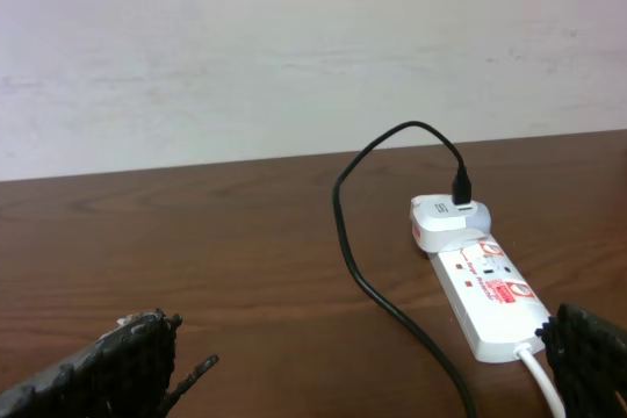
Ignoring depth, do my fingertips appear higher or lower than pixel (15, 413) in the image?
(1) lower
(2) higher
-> (2)
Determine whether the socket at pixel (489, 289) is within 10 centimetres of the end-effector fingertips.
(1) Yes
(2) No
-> (2)
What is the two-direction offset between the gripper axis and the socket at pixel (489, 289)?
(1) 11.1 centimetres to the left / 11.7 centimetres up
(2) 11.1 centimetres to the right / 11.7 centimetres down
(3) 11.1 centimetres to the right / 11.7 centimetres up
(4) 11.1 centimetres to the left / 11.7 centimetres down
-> (2)
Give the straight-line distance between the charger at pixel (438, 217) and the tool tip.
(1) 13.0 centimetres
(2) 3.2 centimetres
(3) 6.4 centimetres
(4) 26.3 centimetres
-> (4)
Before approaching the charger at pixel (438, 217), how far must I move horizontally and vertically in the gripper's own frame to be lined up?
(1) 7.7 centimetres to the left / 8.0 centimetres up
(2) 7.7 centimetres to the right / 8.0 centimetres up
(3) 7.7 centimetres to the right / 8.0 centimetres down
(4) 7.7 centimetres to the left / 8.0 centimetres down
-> (3)
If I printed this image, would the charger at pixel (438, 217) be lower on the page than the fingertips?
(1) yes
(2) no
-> (2)
